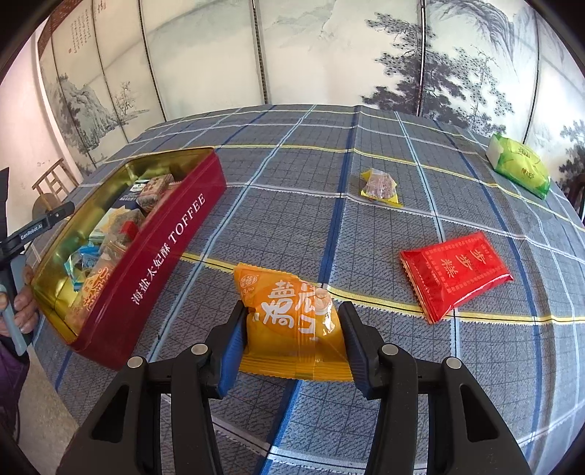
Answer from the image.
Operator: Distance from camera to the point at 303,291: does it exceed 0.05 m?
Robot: Yes
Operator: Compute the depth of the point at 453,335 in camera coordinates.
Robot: Approximately 11.9 cm
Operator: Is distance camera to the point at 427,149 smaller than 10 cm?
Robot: No
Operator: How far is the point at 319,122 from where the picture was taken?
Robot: Approximately 38.4 cm
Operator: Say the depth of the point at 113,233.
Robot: Approximately 17.8 cm
